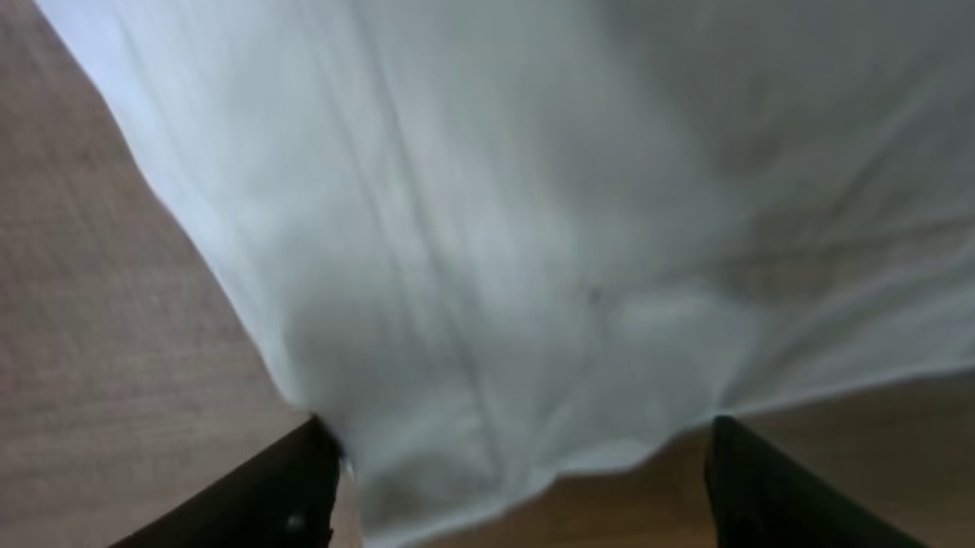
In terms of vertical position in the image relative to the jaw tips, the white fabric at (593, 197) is further up.
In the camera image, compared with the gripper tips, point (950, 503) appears lower.
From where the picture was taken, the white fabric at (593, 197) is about 77 mm away.
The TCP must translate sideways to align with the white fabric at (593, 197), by 11 mm to the right.
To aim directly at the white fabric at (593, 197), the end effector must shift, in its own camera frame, up.
